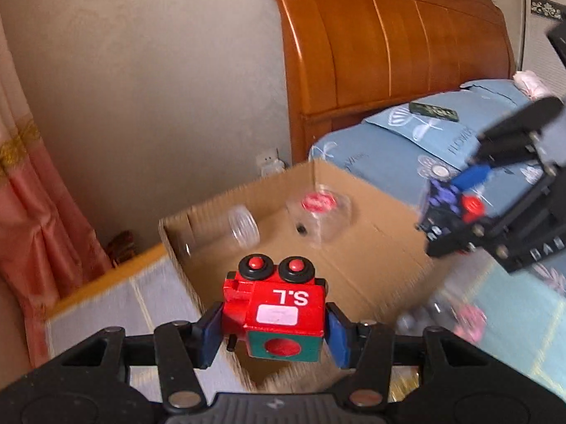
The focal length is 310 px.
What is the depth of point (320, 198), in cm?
39.8
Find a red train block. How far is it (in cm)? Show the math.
Position in the image: (275, 310)
Opposite edges: (223, 304), (325, 310)
Size in the image = √((325 - 223)² + (310 - 304)²) = 102 px
Physical size ≈ 4.6 cm
Depth = focal length · physical size / size in the image = 310 · 4.6 / 102 = 14.0 cm
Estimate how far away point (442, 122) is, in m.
0.768
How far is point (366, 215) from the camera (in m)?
0.405
